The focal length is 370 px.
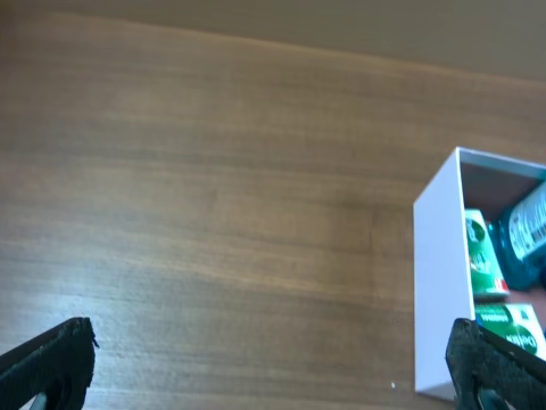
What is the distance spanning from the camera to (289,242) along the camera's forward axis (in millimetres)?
361

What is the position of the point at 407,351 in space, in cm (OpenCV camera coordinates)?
(11.5, 12.5, 31.3)

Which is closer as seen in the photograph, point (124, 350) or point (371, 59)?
point (124, 350)

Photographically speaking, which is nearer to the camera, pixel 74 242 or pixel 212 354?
pixel 212 354

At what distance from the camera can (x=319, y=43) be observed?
0.54 metres

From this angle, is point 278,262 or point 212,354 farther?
point 278,262

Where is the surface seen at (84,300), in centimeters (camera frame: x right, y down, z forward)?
(-16.0, 8.1, 31.1)

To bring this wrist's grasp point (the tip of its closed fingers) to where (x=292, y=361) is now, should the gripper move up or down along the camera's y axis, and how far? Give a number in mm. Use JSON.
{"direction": "down", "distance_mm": 94}

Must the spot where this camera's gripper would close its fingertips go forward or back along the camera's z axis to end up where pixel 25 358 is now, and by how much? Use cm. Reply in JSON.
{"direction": "back", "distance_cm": 2.5}

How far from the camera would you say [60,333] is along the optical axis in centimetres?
8.1

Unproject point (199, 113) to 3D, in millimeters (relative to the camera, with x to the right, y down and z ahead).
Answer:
(-89, -111, 449)

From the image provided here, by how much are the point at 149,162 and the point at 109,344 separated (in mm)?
190

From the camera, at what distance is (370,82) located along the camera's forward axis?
0.51m

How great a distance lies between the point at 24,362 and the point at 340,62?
541mm

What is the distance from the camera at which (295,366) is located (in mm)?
298

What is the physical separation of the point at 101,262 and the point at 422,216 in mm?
307

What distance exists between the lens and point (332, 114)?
1.540 ft

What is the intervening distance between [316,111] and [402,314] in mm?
265

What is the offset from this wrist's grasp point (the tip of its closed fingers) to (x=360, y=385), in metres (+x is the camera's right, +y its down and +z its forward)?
(0.071, 0.111, 0.199)

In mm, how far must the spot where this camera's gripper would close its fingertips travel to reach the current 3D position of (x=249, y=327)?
228

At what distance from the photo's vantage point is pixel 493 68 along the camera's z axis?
1.799ft

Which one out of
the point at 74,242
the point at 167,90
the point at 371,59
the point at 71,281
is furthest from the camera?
the point at 371,59

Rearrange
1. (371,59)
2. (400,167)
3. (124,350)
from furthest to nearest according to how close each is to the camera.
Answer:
(371,59) → (400,167) → (124,350)

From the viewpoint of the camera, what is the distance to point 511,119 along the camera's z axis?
19.62 inches

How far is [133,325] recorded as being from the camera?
304 millimetres

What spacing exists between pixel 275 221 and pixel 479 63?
1.357ft

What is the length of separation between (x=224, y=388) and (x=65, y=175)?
0.27 metres
